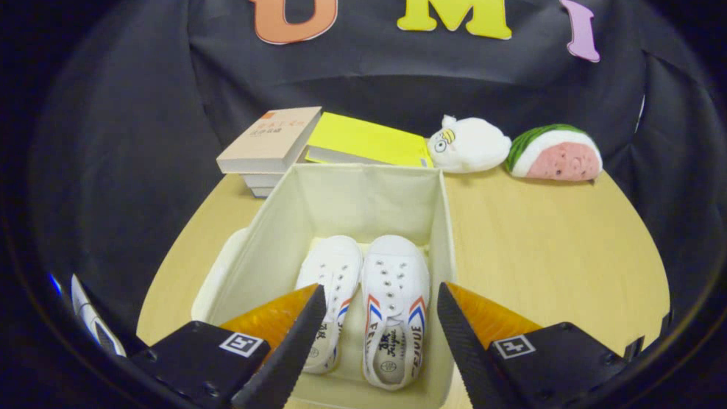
What's the range from the camera to the yellow book @ (369,140)?
A) 455 millimeters
B) 252 millimeters
C) 140 millimeters
D) 822 millimeters
=> A)
Next, the distance between the white plush toy @ (467,144) and the watermelon-slice plush @ (556,153).
A) 229 millimeters
B) 483 millimeters
=> A)
How far would I have to move to get from point (216,59) to the yellow book @ (369,140) in a straight line?
A) 1379 millimeters
B) 628 millimeters
C) 286 millimeters
D) 130 millimeters
=> B)
the depth at the watermelon-slice plush @ (556,153)?
A) 664 millimeters
B) 387 millimeters
=> B)
